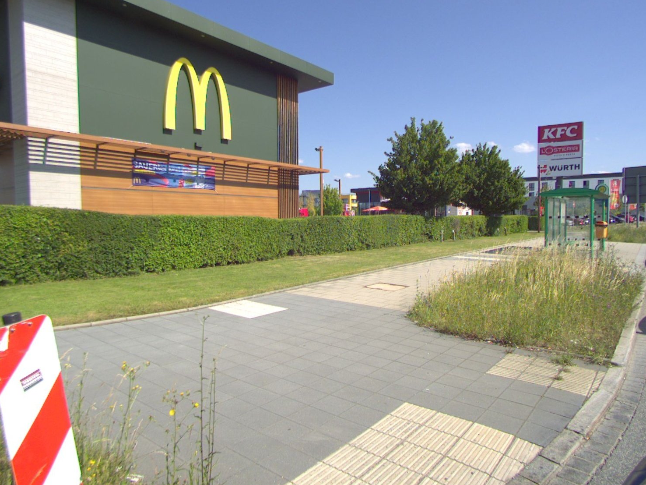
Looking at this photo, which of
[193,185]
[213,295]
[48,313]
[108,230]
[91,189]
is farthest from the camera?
[193,185]

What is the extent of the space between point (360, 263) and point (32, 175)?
36.1 ft

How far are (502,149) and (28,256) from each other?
30747mm

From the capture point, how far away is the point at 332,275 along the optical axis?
1075 centimetres

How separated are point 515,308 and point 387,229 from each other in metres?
13.9

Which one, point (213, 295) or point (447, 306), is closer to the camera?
point (447, 306)

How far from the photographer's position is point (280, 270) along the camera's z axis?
11.8m

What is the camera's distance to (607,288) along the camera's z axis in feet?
24.3

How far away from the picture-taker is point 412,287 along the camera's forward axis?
9399 millimetres

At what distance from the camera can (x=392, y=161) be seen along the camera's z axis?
25047 millimetres

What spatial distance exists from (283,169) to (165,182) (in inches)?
279

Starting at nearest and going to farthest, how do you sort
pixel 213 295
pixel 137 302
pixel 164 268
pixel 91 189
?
1. pixel 137 302
2. pixel 213 295
3. pixel 164 268
4. pixel 91 189

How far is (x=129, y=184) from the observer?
16491 mm

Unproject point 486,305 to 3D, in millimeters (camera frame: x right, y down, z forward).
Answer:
(2478, 920, 6684)

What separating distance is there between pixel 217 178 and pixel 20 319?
565 inches

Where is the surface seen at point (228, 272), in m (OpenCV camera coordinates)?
(-2.46, 0.76, 11.26)

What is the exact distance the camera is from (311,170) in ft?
79.6

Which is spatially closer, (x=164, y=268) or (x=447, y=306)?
(x=447, y=306)

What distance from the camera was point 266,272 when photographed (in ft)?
37.3

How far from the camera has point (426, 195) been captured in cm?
2297

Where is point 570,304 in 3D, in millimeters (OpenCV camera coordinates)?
(3815, 920, 6815)

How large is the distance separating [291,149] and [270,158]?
1623 mm

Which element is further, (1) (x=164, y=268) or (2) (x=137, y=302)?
(1) (x=164, y=268)
